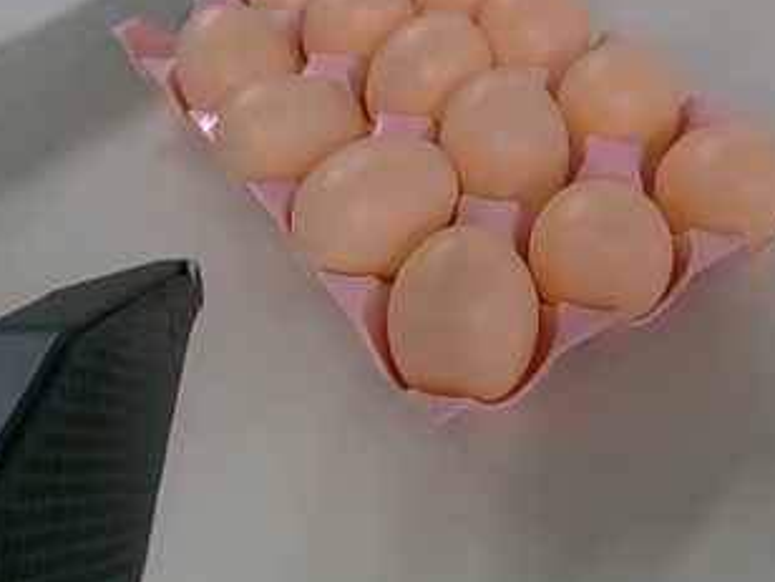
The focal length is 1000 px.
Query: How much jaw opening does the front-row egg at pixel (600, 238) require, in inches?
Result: 1.5in
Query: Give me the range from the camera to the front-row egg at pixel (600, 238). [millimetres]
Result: 268mm
